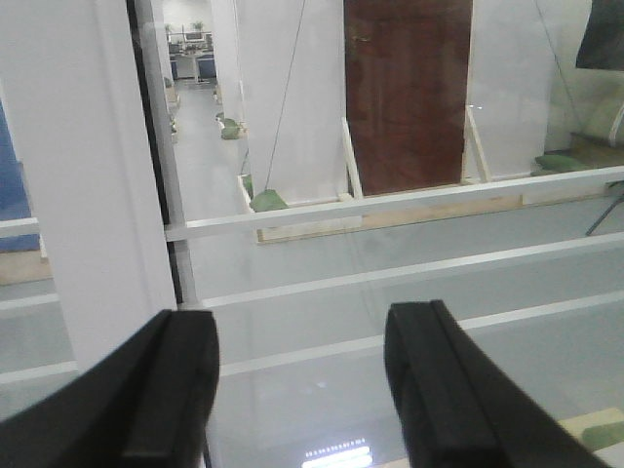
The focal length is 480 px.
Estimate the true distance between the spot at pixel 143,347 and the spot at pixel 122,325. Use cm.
approx. 29.8 cm
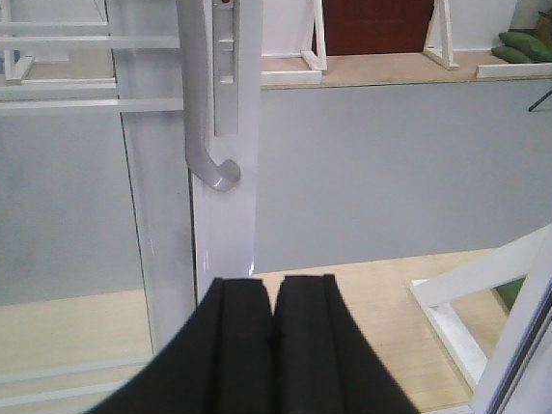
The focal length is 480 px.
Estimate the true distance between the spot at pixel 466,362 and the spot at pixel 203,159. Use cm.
approx. 101.3 cm
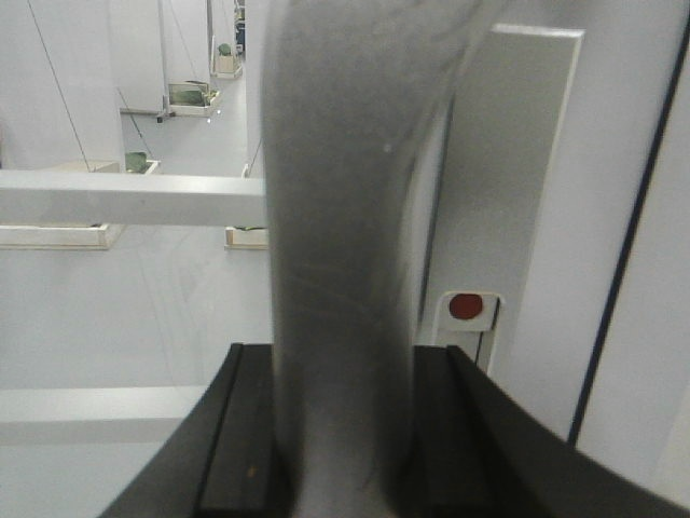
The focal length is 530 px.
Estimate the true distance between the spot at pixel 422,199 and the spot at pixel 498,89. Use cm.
approx. 4.7 cm
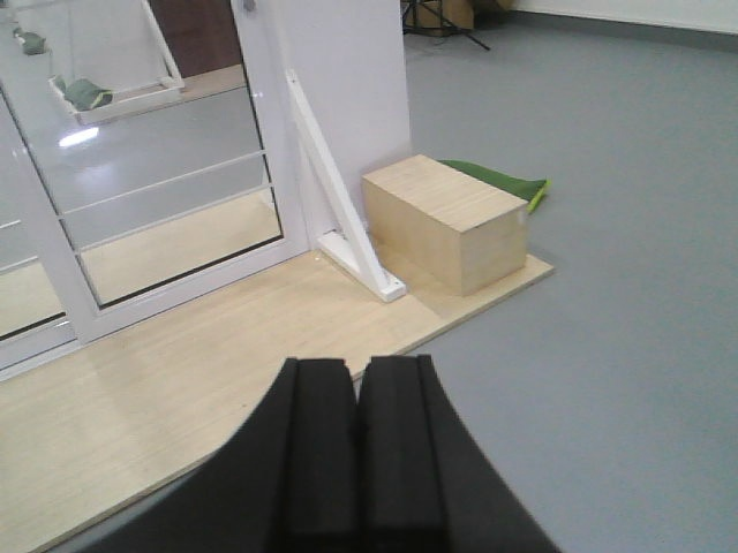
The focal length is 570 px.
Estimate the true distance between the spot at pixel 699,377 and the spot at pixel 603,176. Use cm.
approx. 101.4 cm
